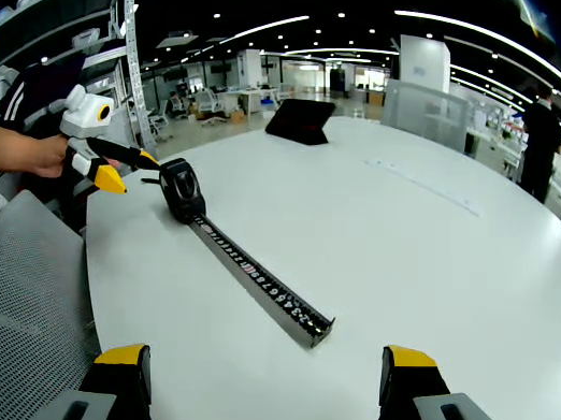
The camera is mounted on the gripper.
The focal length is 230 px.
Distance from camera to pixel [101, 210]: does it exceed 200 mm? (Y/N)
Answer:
Y
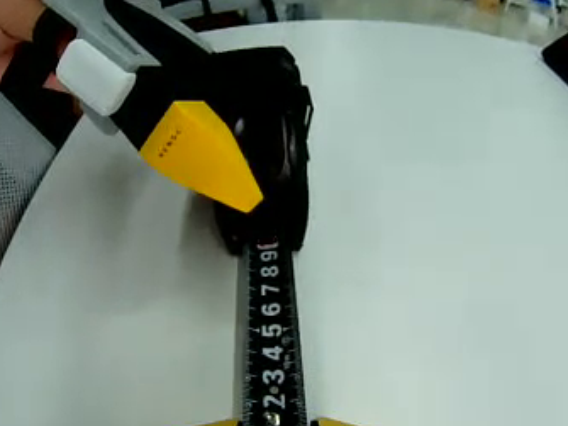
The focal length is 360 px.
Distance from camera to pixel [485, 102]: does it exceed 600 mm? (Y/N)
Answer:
N
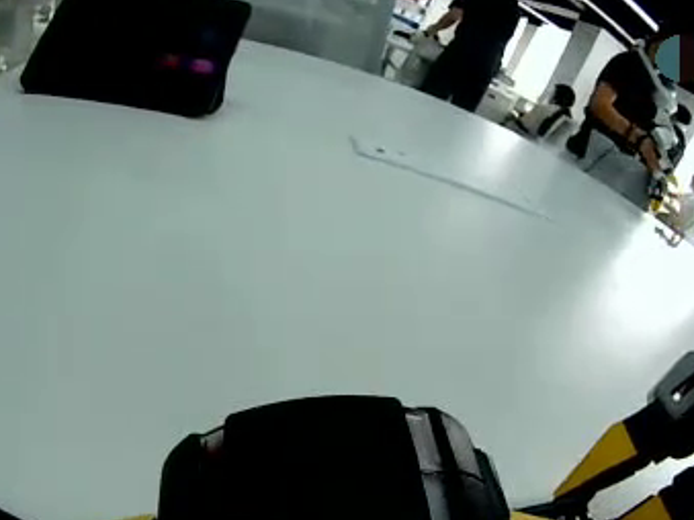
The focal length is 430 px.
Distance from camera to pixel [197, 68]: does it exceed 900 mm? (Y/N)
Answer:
N
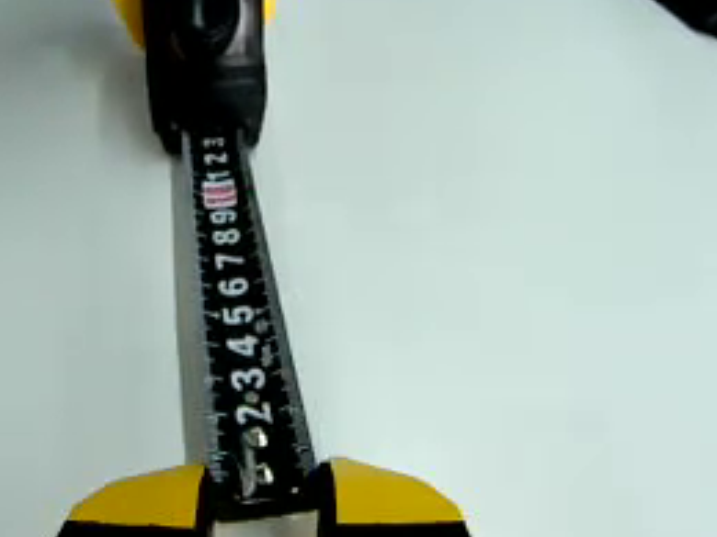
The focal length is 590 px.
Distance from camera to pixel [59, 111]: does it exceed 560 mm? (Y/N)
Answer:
N
